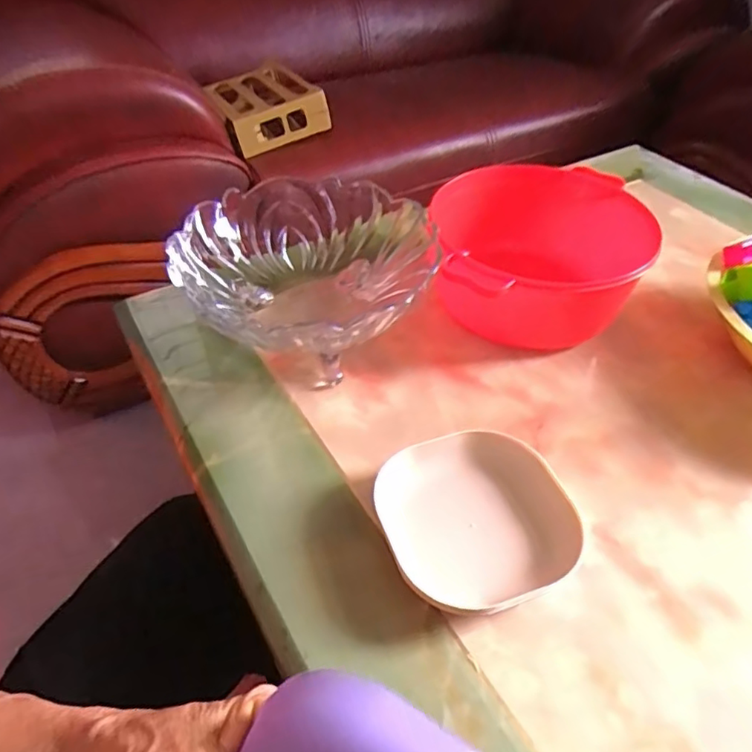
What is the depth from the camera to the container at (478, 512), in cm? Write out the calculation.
Edge pixels: (380, 523), (581, 523)
Actual span parallel to the image plane ≈ 14.3 cm
Span in pixels = 581 − 380 = 201 px
Focal length ≈ 590 px
Depth = focal length × actual span ÷ span in pixels = 590 × 14.3 ÷ 201 = 42.0 cm
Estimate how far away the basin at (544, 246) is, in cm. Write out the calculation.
Edge pixels: (439, 244), (661, 244)
Actual span parallel to the image plane ≈ 22.0 cm
Span in pixels = 661 − 439 = 222 px
Depth = focal length × actual span ÷ span in pixels = 590 × 22.0 ÷ 222 = 58.5 cm
